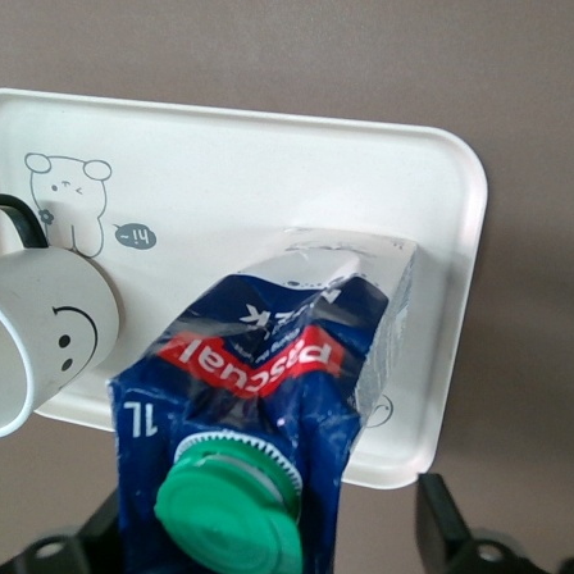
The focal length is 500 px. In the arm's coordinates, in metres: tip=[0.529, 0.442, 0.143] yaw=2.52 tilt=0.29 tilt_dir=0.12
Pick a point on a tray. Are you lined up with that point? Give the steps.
Tray: pixel (176, 191)
Going straight down, the gripper lands at: (355, 335)
Error right in the image ≈ -0.107 m
Error up in the image ≈ 0.084 m
Image right, in the arm's axes = (cos(yaw), sin(yaw)) = (cos(2.52), sin(2.52)) = (-0.813, 0.582)
Image up, in the arm's axes = (-sin(yaw), cos(yaw)) = (-0.582, -0.813)
Move = error right × image right + error up × image up = -0.107 × (-0.813, 0.582) + 0.084 × (-0.582, -0.813) = (0.038, -0.131) m
Goal = tip + move = (0.529, 0.442) + (0.038, -0.131) = (0.567, 0.311) m
Length of the move = √(0.038² + (-0.131)²) = 0.136 m
Lined up (within 0.02 m)? 0.136 ≥ 0.02, so no
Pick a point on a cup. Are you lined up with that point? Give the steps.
Cup: pixel (0, 349)
Going straight down, the gripper lands at: (355, 335)
Error right in the image ≈ -0.213 m
Error up in the image ≈ -0.007 m
Image right, in the arm's axes = (cos(yaw), sin(yaw)) = (cos(2.52), sin(2.52)) = (-0.813, 0.582)
Image up, in the arm's axes = (-sin(yaw), cos(yaw)) = (-0.582, -0.813)
Move = error right × image right + error up × image up = -0.213 × (-0.813, 0.582) + (-0.007) × (-0.582, -0.813) = (0.177, -0.118) m
Goal = tip + move = (0.529, 0.442) + (0.177, -0.118) = (0.706, 0.324) m
Length of the move = √(0.177² + (-0.118)²) = 0.213 m
Lined up (within 0.02 m)? 0.213 ≥ 0.02, so no
